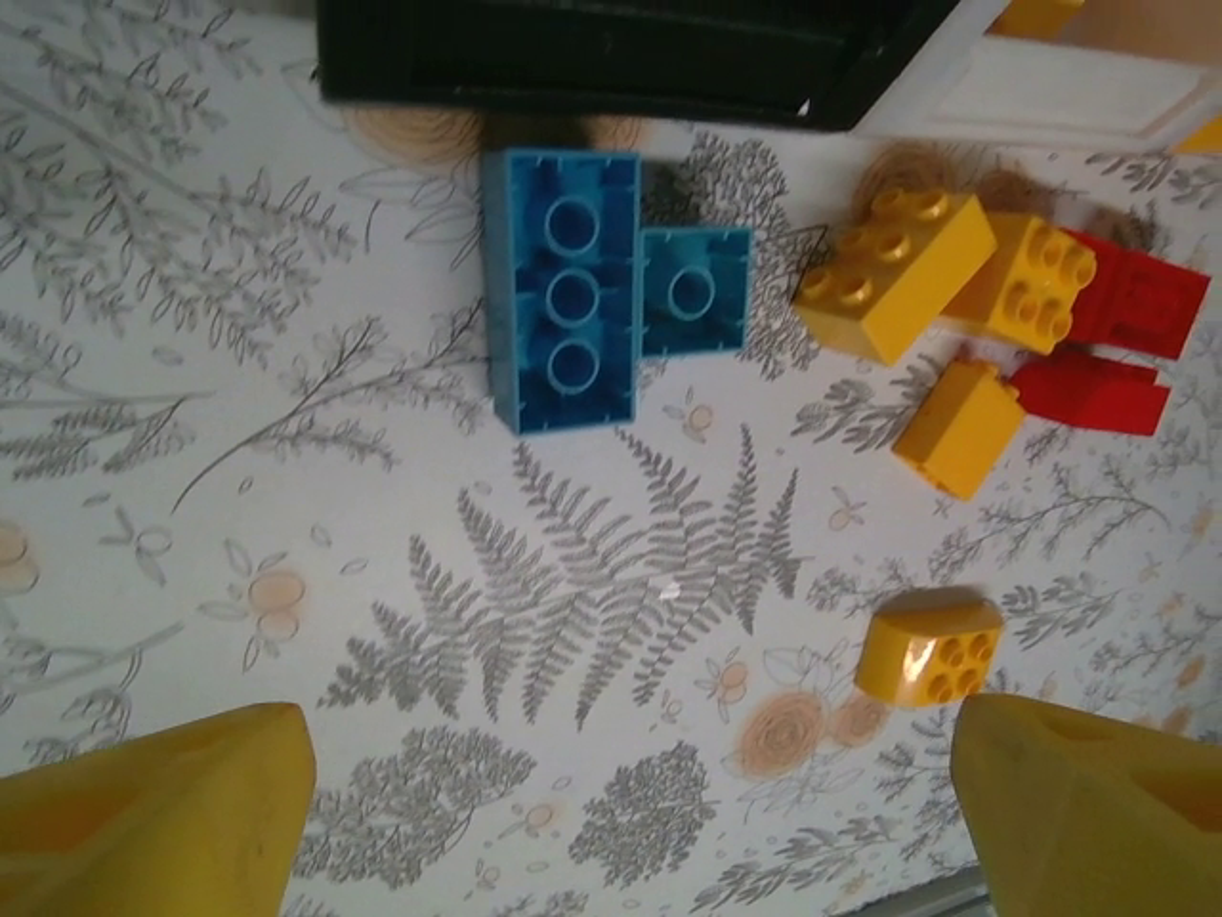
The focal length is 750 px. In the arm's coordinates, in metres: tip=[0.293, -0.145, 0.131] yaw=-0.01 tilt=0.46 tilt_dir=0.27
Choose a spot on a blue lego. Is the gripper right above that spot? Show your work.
Blue lego: pixel (562, 209)
Spot straight below the gripper: (434, 464)
Offset right in the image ≈ 0.030 m
Offset up in the image ≈ 0.062 m
Image right, in the arm's axes = (cos(yaw), sin(yaw)) = (cos(-0.01), sin(-0.01)) = (1.000, -0.010)
Image up, in the arm's axes = (-sin(yaw), cos(yaw)) = (0.010, 1.000)
Move = offset right × image right + offset up × image up = 0.030 × (1.000, -0.010) + 0.062 × (0.010, 1.000) = (0.031, 0.062) m
Target = tip + move = (0.293, -0.145) + (0.031, 0.062) = (0.324, -0.083) m
Distance to move = √(0.031² + 0.062²) = 0.069 m
Lined up (within 0.02 m)? 0.069 ≥ 0.02, so no
